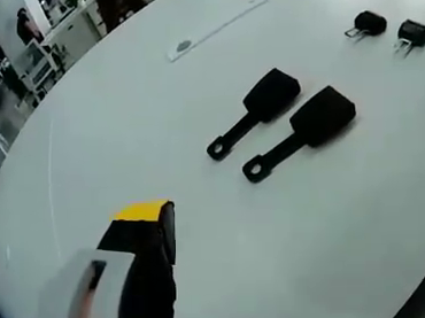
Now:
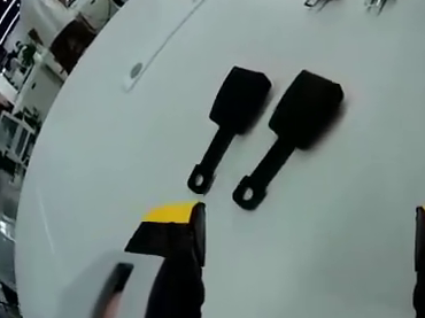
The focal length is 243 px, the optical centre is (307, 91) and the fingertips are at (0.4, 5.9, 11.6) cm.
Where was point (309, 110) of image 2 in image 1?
[324, 118]
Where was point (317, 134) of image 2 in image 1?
[326, 139]
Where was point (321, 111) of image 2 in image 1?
[334, 122]
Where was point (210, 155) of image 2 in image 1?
[234, 132]
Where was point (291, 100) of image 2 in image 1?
[312, 106]
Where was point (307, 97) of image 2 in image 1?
[326, 107]
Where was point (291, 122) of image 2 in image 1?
[308, 123]
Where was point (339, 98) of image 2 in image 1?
[352, 115]
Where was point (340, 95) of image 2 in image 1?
[353, 114]
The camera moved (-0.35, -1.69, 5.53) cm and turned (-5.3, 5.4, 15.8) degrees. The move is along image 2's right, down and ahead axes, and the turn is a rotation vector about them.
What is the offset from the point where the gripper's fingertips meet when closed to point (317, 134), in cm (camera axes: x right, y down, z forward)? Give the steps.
Same point in image 1: (326, 139)
Lens distortion: small
Corrected for the turn = (326, 139) rotated by (5.3, -5.4, -15.8) degrees = (312, 112)
Disparity in y = 112 - 134 = -22 px
Pixels from centre = 112 - 91 = 21 px
Depth = (focal length × move down - pixels from centre × move ahead) / disparity = (243 × (-1.69) - 21 × 5.53) / (-22) = (-410.67 - 116.13) / (-22) = -526.8 / (-22) = 23.9 cm
Right of the camera = (x - centre x) × depth / focal length = (317 - 307) × 23.9 / 243 = 1.0 cm
Down from the camera = (y - centre y) × depth / focal length = (134 - 91) × 23.9 / 243 = 4.2 cm
From the fingertips = (right, down, depth) - fingertips = (1.0, 4.2, 23.9) - (0.4, 5.9, 11.6) = (0.6, -1.7, 12.3) cm
If I closed now, would that point be between the fingertips? no
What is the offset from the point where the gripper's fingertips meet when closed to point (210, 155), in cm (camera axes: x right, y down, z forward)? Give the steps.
Same point in image 1: (234, 132)
Lens distortion: too large to triangulate
Estimated depth ≈ 24.9 cm
Right of the camera ≈ -10.8 cm
Down from the camera ≈ 7.1 cm
From the fingertips = (right, down, depth) - fingertips = (-10.8, 7.1, 24.9) - (0.4, 5.9, 11.6) = (-11.2, 1.2, 13.3) cm
If I closed now, would that point be between the fingertips? no
